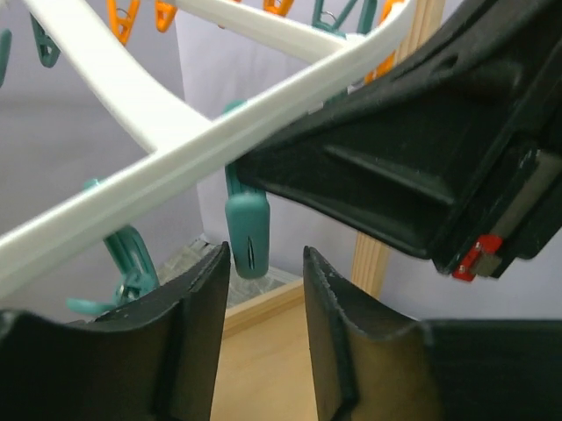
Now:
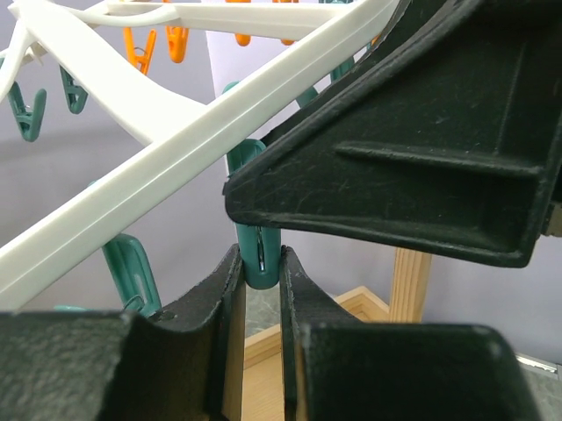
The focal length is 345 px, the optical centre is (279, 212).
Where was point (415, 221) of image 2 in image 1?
moved
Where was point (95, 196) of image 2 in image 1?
moved
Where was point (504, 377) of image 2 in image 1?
on the gripper
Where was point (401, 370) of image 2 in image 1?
on the gripper
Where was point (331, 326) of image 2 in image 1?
on the gripper
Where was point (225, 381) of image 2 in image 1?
on the gripper
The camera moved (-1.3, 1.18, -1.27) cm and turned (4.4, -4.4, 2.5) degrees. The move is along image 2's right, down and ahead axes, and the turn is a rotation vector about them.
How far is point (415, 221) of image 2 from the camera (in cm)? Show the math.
In image 1: it moved, so can't triangulate
Depth by eye ≈ 9.3 cm
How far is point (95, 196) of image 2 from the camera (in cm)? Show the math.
In image 1: it moved, so can't triangulate
Depth by eye ≈ 9.7 cm
